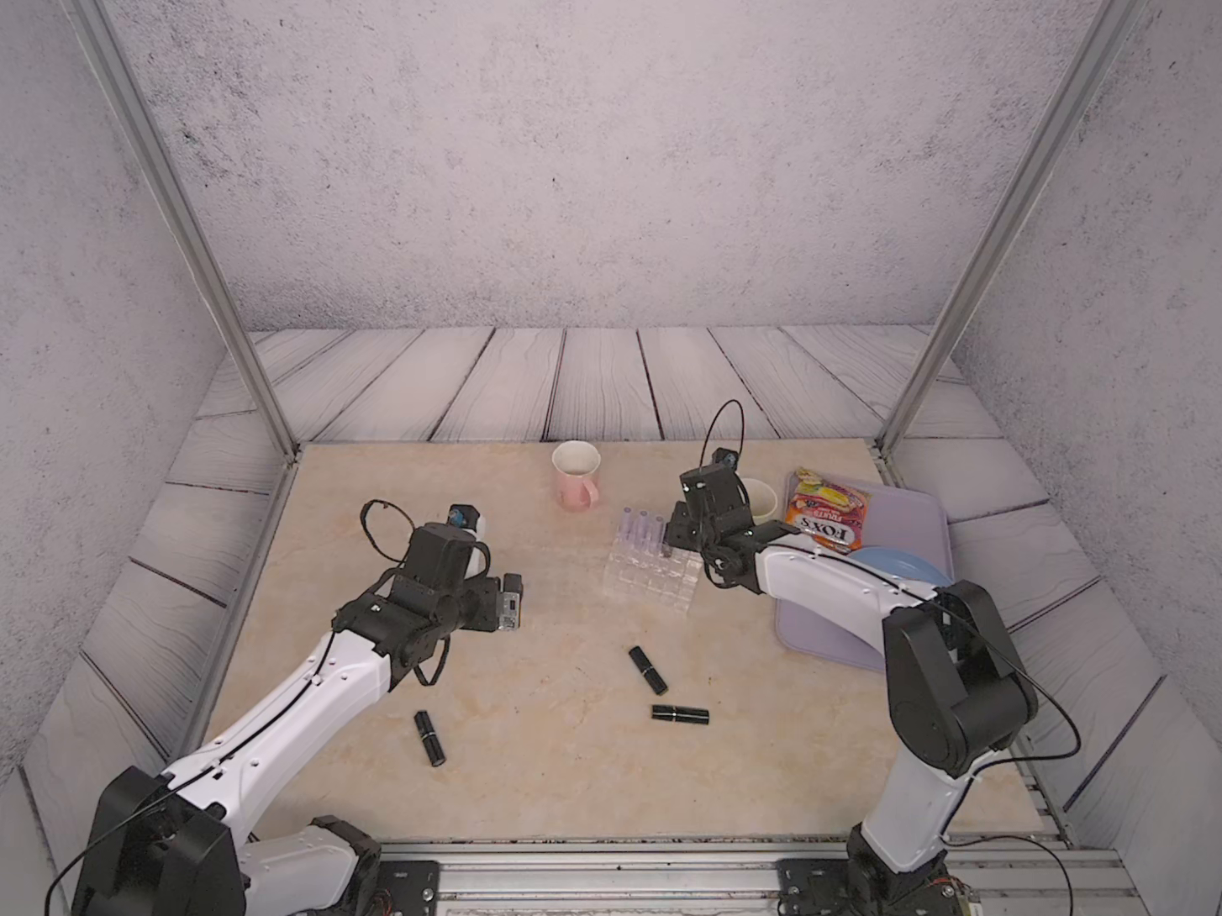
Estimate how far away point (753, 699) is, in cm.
90.5
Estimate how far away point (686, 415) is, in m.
1.224
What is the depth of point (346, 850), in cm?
63.0
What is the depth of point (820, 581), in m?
0.598
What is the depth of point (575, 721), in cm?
88.6
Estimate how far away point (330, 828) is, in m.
0.672
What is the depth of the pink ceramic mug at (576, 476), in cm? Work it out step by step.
Physical size ≈ 12.8 cm
Edge pixels: (576, 439), (576, 513)
Apparent size = 513 - 439 = 74 px
Focal length ≈ 630 px
Depth = focal length * physical size / apparent size = 630 * 12.8 / 74 = 109.0 cm
